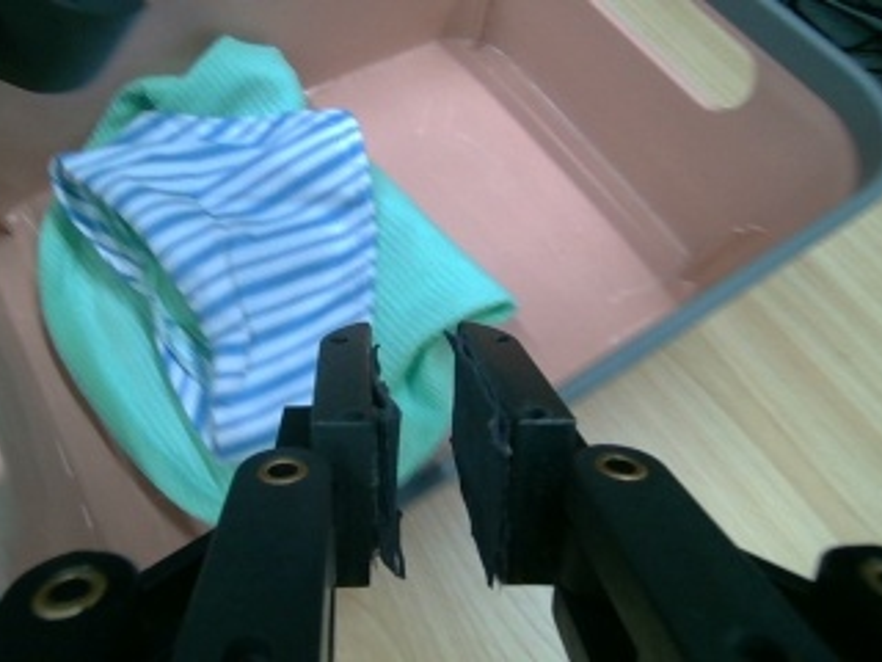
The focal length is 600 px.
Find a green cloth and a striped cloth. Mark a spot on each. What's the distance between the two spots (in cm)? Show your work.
Green cloth: at (434, 291), depth ≈ 20.2 cm
Striped cloth: at (219, 202), depth ≈ 20.8 cm
Gap across the image ≈ 8.0 cm
Depth gap = 20.8 - 20.2 = 0.6 cm
Distance = sqrt(gap across the image^2 + depth gap^2) = sqrt(8.0^2 + 0.6^2) = 8.0 cm
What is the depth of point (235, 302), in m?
0.19
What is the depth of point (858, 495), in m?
0.21
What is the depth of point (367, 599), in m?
0.19
